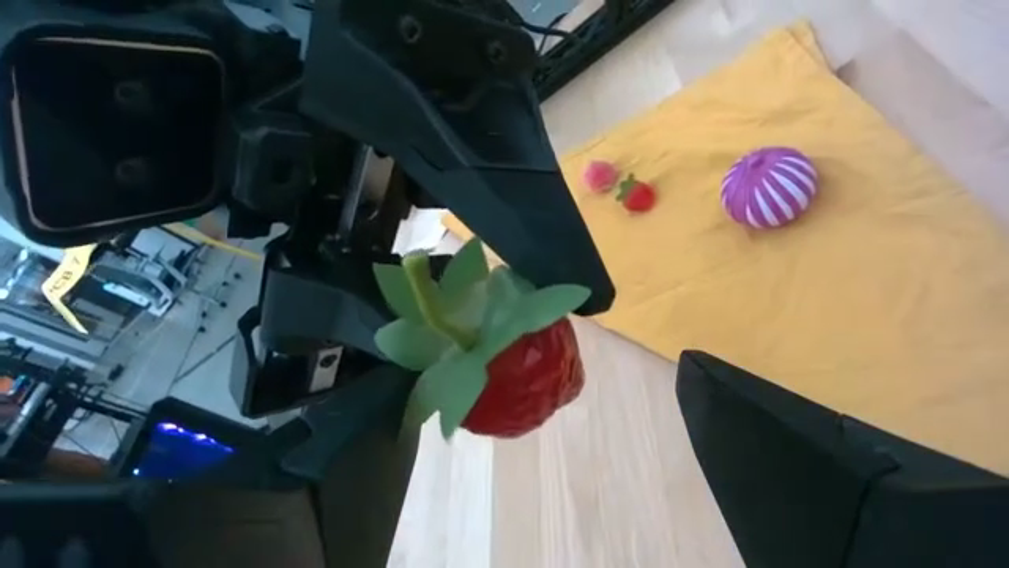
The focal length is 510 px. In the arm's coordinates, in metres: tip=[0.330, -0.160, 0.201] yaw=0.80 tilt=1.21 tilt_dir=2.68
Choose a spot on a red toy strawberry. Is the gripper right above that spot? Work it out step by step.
Red toy strawberry: pixel (521, 366)
Where the gripper would land: (555, 377)
Error right in the picture ~ 0.006 m, after correcting for the viewing angle (in raw pixels, the point is left of the landing spot)
Error up in the picture ~ -0.010 m, after correcting for the viewing angle (in raw pixels, the point is above the landing spot)
Picture right, in the arm's axes = (cos(yaw), sin(yaw)) = (cos(0.80), sin(0.80)) = (0.697, 0.717)
Picture up, in the arm's axes = (-sin(yaw), cos(yaw)) = (-0.717, 0.697)
Move = error right * picture right + error up * picture up = 0.006 * (0.697, 0.717) + (-0.010) * (-0.717, 0.697) = (0.011, -0.003) m
Target = tip + move = (0.330, -0.160) + (0.011, -0.003) = (0.341, -0.163) m
Length of the move = sqrt(0.011**2 + (-0.003)**2) = 0.011 m
Lined up (within 0.02 m)? 0.011 < 0.02, so yes
